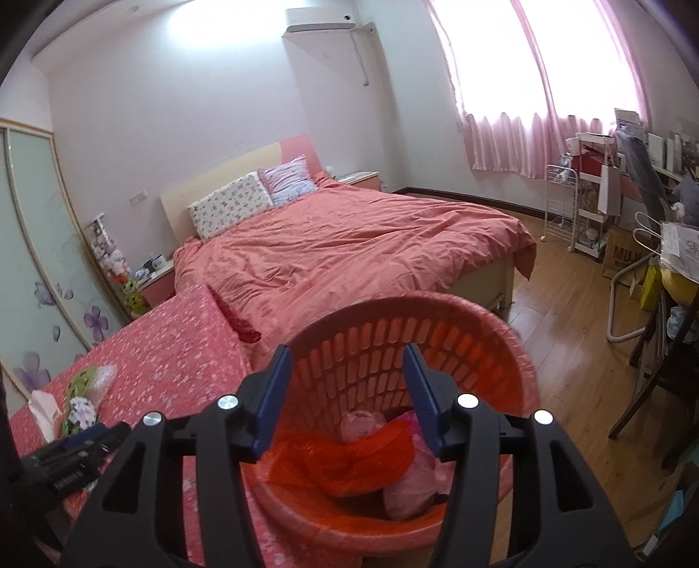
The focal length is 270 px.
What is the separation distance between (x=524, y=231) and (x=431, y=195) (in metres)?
2.137

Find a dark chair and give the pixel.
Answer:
[655,372]

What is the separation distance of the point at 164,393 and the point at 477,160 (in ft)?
8.801

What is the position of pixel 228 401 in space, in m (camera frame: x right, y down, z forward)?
(-0.038, 0.036, 0.073)

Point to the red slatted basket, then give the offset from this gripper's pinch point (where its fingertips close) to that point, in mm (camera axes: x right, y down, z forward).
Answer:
(415,306), offset (79, -12, 187)

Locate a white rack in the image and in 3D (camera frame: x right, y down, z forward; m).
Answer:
(564, 201), at (1.684, -0.660, 1.521)

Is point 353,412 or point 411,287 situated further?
point 411,287

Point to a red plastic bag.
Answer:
(341, 459)

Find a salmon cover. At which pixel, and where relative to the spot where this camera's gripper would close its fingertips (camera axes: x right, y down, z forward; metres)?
(350, 245), offset (0.005, -0.208, 0.998)

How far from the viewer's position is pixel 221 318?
1.503ft

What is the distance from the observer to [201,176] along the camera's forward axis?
1963 millimetres

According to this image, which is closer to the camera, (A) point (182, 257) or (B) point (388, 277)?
(B) point (388, 277)

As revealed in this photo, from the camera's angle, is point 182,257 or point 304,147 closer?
point 182,257

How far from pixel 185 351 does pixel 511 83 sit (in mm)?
2513

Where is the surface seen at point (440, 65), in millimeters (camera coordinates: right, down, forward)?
(879, -2122, 1819)

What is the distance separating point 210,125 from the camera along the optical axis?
1881 mm

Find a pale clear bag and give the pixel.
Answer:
[415,481]

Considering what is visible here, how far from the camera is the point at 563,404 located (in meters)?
0.691

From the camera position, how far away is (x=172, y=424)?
0.214ft

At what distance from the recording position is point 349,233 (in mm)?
1215

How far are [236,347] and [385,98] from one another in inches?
129.03

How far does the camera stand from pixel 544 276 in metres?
1.296

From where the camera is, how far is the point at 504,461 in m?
0.133
